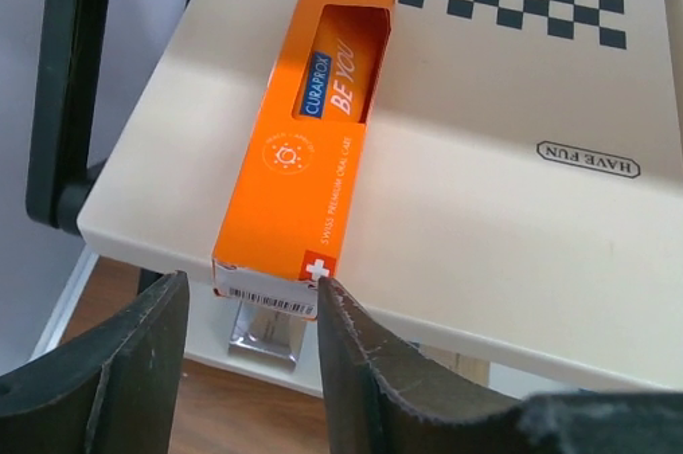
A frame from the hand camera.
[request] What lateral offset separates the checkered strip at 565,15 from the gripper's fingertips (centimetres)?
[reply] 15.0 centimetres to the right.
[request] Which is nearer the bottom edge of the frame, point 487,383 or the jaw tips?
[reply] Point 487,383.
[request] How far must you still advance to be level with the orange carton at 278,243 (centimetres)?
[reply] 2.0 centimetres.
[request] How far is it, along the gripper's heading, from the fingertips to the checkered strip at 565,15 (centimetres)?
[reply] 15.7 centimetres.
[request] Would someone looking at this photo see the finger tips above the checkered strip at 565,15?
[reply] No.
